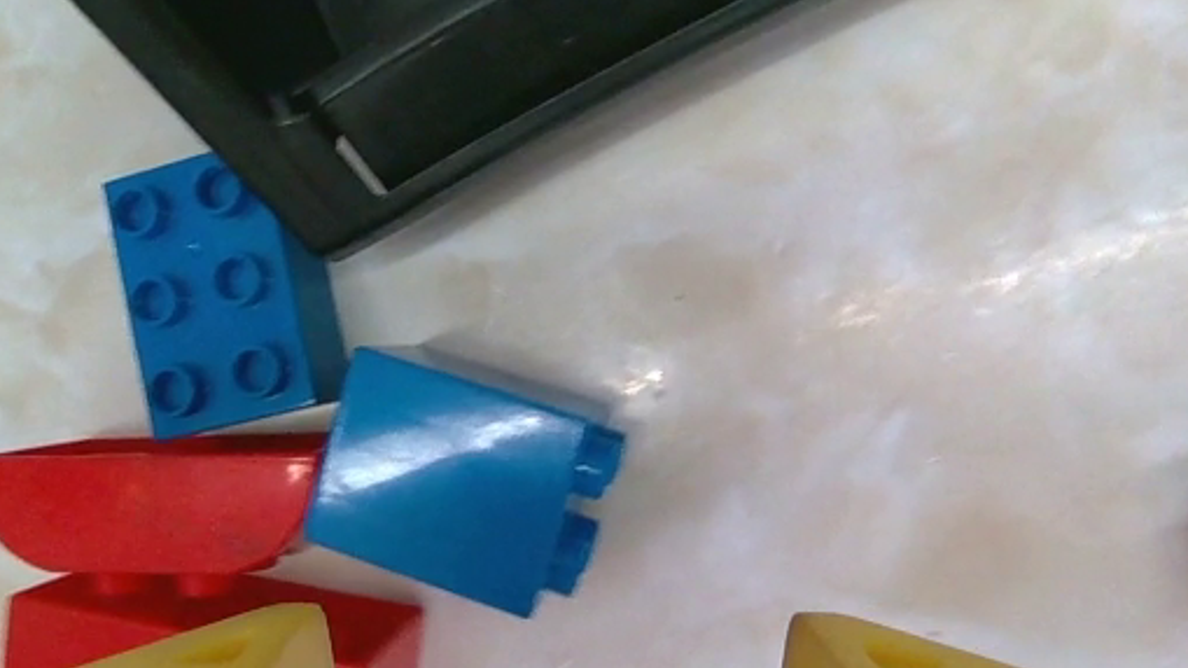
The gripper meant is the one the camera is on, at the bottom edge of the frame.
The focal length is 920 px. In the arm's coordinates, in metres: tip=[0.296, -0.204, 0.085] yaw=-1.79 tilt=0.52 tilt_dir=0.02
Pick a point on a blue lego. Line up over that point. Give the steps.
Blue lego: pixel (234, 325)
Where the gripper would land: (599, 556)
Offset right in the image ≈ -0.064 m
Offset up in the image ≈ 0.037 m
Image right, in the arm's axes = (cos(yaw), sin(yaw)) = (cos(-1.79), sin(-1.79)) = (-0.217, -0.976)
Image up, in the arm's axes = (-sin(yaw), cos(yaw)) = (0.976, -0.217)
Move = offset right * image right + offset up * image up = -0.064 * (-0.217, -0.976) + 0.037 * (0.976, -0.217) = (0.050, 0.054) m
Target = tip + move = (0.296, -0.204) + (0.050, 0.054) = (0.346, -0.150) m
Length of the move = sqrt(0.050^2 + 0.054^2) = 0.074 m
Lined up already (within 0.02 m)? 0.074 >= 0.02, so no
